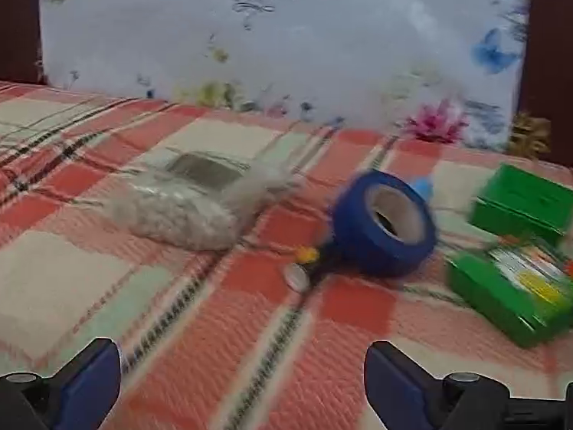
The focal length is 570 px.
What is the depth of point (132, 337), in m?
0.221
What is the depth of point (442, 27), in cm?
42.0
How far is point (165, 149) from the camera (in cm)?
39.4
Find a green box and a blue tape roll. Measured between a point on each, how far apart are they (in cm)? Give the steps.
Green box: at (522, 205), depth ≈ 30.6 cm
Blue tape roll: at (382, 222), depth ≈ 27.3 cm
Difference across the image ≈ 9.4 cm
Depth difference = 30.6 - 27.3 = 3.3 cm
Total distance = √(difference across the image² + depth difference²) = √(9.4² + 3.3²) = 10.0 cm
